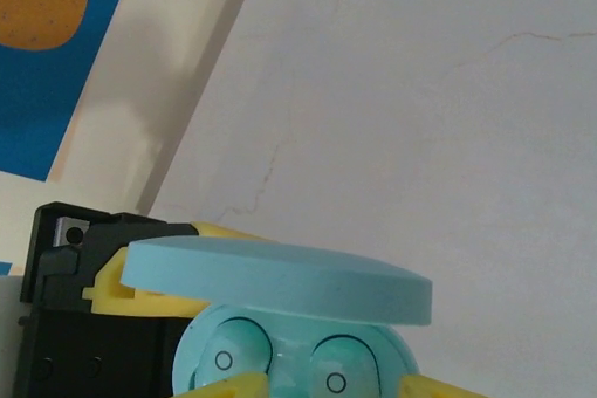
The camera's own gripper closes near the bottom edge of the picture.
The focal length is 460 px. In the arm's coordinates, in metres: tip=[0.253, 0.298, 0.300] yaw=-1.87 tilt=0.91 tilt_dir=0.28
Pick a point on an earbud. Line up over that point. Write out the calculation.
Earbud: pixel (345, 391)
Going straight down, the gripper lands at: (333, 395)
Gap right in the image ≈ 0.004 m
Gap up in the image ≈ 0.001 m
Image right, in the arm's axes = (cos(yaw), sin(yaw)) = (cos(-1.87), sin(-1.87)) = (-0.295, -0.956)
Image up, in the arm's axes = (-sin(yaw), cos(yaw)) = (0.956, -0.295)
Move = gap right * image right + gap up * image up = 0.004 * (-0.295, -0.956) + 0.001 * (0.956, -0.295) = (0.000, -0.004) m
Goal = tip + move = (0.253, 0.298) + (0.000, -0.004) = (0.253, 0.294) m
Length of the move = sqrt(0.000^2 + (-0.004)^2) = 0.004 m
Lined up already (within 0.02 m)? 0.004 < 0.02, so yes
